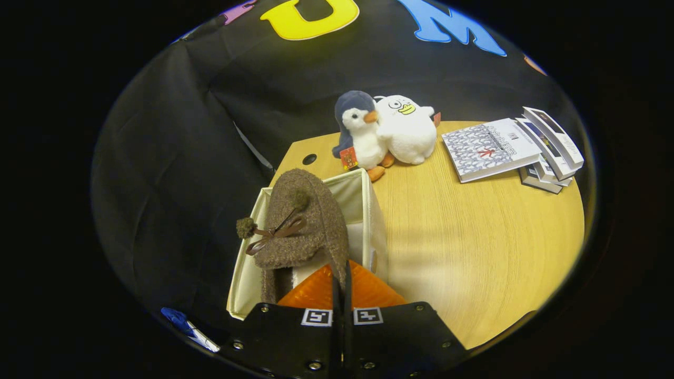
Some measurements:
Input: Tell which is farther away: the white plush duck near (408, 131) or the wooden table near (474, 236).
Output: The white plush duck
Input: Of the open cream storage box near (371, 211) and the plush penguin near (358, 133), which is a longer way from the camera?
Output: The plush penguin
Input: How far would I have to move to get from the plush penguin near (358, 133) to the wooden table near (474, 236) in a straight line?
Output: 34.2cm
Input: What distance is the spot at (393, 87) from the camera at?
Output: 41.8cm
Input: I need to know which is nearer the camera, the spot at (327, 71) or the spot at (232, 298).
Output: The spot at (232, 298)
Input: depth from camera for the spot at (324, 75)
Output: 42.6cm
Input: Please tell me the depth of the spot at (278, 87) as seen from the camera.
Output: 49.2cm
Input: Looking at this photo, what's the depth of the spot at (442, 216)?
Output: 30.9cm
